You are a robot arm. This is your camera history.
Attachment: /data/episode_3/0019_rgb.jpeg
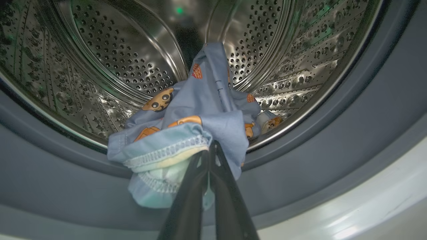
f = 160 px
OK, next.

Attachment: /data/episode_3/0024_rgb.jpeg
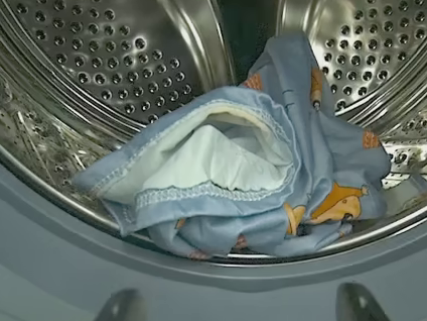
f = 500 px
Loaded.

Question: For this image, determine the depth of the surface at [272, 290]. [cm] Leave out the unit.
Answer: 23.2

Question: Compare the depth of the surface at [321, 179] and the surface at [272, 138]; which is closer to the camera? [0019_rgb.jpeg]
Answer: surface at [321, 179]

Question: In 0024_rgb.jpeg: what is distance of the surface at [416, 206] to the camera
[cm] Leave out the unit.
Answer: 25.8

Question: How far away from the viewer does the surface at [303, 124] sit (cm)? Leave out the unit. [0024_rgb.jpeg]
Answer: 28.4

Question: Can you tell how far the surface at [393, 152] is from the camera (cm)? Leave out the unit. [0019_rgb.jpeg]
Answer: 10.8

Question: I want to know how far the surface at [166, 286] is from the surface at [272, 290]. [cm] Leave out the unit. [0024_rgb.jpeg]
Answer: 5.1

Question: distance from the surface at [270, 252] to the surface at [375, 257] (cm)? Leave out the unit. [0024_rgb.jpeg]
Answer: 5.4

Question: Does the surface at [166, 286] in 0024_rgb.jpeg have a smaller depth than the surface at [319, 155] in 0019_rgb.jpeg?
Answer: no

